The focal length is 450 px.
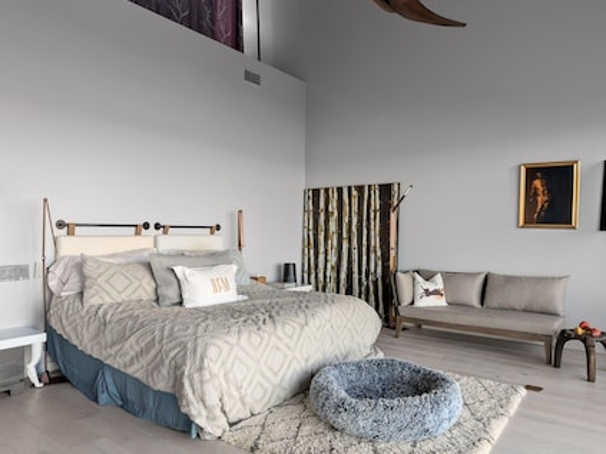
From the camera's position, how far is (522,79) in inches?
178

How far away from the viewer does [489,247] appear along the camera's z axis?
4743 mm

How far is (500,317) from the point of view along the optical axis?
4081 millimetres

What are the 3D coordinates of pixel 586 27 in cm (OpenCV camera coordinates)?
(264, -185, 417)

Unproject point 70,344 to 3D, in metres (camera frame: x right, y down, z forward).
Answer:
(-1.67, 0.85, 3.25)

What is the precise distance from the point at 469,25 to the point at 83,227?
4.32m

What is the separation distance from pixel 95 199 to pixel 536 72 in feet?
14.2

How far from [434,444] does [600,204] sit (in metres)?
3.04

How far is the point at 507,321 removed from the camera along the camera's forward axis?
13.2ft

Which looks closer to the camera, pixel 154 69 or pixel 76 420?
pixel 76 420

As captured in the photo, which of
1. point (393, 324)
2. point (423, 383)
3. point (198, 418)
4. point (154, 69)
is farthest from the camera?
point (393, 324)

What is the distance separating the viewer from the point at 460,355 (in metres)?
4.07

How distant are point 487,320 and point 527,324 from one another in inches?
13.5

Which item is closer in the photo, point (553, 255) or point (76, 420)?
point (76, 420)

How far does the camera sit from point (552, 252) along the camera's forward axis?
14.4 ft

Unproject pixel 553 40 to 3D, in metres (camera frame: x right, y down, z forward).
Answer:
(2.43, -1.80, 4.34)

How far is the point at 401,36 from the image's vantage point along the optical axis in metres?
5.29

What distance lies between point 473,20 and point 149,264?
409cm

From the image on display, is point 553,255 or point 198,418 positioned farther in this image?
point 553,255

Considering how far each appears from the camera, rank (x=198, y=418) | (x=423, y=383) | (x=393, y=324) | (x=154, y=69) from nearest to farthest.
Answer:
1. (x=198, y=418)
2. (x=423, y=383)
3. (x=154, y=69)
4. (x=393, y=324)

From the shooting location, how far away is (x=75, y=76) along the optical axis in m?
3.75

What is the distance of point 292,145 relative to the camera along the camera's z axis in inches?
237

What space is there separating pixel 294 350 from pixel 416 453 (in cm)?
94
